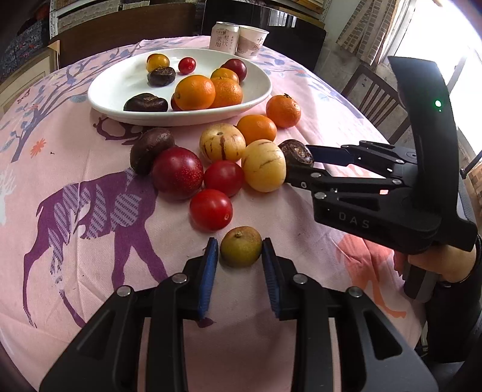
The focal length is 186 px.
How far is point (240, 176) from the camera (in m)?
0.14
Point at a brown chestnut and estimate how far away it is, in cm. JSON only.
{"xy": [150, 149], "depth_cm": 11.8}
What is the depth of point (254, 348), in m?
0.09
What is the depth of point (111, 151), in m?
0.15
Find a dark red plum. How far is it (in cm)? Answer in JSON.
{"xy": [177, 172], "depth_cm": 11.9}
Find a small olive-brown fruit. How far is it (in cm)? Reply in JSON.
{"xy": [240, 246], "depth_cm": 11.0}
